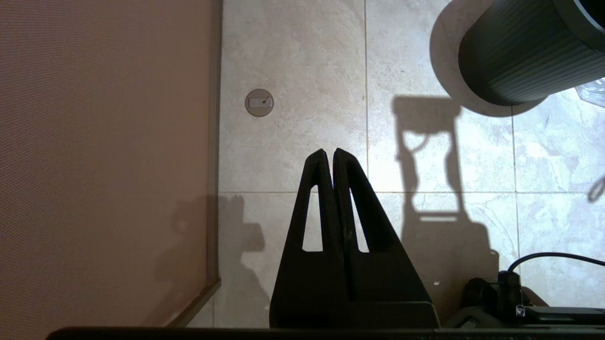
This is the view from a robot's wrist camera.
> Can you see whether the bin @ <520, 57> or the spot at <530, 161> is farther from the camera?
the spot at <530, 161>
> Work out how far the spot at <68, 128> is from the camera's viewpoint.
~258 mm
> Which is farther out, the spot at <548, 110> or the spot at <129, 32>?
the spot at <548, 110>
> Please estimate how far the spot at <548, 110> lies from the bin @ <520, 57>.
~245 mm
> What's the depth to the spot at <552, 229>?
~609 mm
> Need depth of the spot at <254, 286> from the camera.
~608 mm
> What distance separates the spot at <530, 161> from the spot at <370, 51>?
~402 mm
